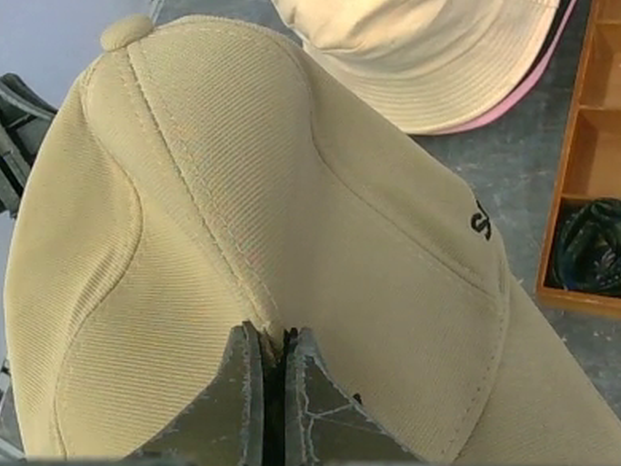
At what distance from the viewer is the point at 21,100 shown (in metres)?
0.37

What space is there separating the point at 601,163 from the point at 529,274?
0.12 m

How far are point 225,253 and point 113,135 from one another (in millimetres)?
46

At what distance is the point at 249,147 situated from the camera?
0.499ft

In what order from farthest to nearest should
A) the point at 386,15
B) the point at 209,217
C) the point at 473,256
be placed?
the point at 386,15, the point at 473,256, the point at 209,217

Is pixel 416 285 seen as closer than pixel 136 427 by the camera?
No

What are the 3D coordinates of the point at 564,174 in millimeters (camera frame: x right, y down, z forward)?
(220, -50, 552)

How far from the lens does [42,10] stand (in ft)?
2.77

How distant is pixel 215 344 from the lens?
14.7 cm

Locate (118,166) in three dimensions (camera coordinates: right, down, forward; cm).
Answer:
(-5.0, -1.7, 16.3)

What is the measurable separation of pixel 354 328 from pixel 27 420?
0.10 m

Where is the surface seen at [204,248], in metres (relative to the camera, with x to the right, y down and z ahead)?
(-0.024, 0.004, 0.142)

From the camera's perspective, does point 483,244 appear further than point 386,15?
No

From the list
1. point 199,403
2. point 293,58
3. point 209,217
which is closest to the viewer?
point 199,403

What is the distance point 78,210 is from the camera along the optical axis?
0.558ft

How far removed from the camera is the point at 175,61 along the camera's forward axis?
0.16 meters

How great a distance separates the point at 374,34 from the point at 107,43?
34.2 cm

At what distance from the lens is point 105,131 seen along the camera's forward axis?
16.0cm

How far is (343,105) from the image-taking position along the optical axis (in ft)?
0.60

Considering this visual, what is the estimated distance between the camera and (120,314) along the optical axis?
15.8 cm

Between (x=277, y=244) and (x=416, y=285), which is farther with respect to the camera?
(x=416, y=285)

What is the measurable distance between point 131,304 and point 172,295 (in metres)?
0.01

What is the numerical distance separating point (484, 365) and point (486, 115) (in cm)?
41.2
